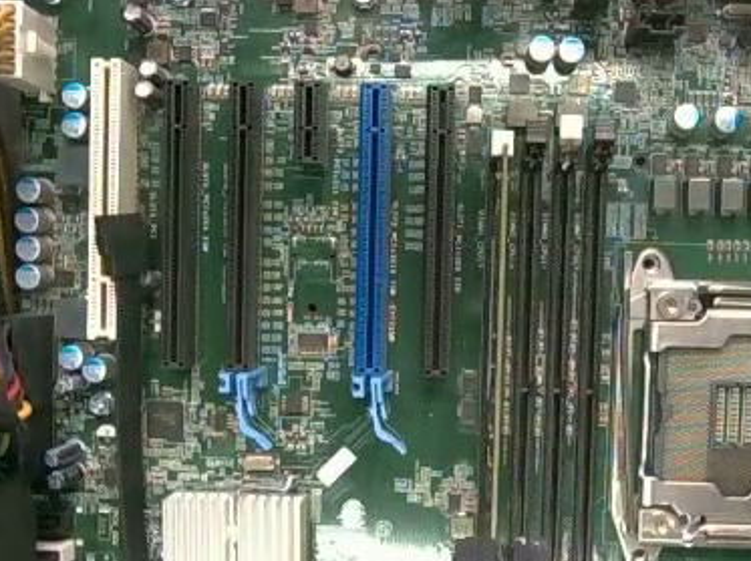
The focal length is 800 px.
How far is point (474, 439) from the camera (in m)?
0.26
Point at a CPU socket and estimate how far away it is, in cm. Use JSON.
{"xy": [733, 419], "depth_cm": 25.0}
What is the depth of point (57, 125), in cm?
25.4
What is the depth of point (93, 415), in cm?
25.7
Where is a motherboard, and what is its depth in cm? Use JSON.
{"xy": [522, 238], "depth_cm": 25.0}
